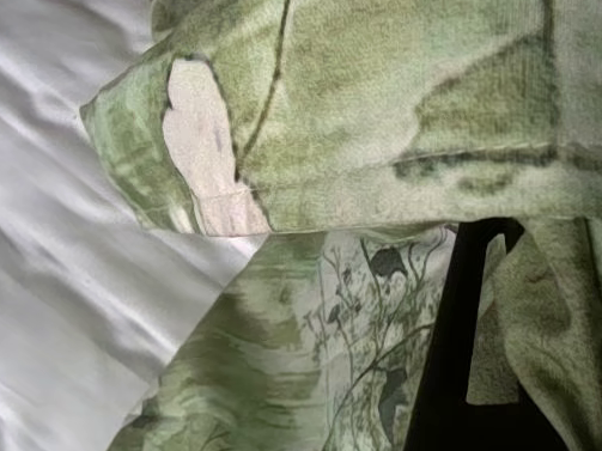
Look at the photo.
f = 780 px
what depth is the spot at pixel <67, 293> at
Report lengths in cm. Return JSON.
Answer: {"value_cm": 41.8}
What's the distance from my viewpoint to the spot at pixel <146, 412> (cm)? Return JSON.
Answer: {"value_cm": 35.7}
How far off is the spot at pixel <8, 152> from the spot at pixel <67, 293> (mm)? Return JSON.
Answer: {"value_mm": 92}
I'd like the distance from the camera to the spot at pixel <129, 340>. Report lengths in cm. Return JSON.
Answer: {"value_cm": 40.3}
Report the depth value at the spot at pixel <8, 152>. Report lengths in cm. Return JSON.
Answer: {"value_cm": 45.6}
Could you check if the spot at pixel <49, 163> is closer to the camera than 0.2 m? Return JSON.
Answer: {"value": false}
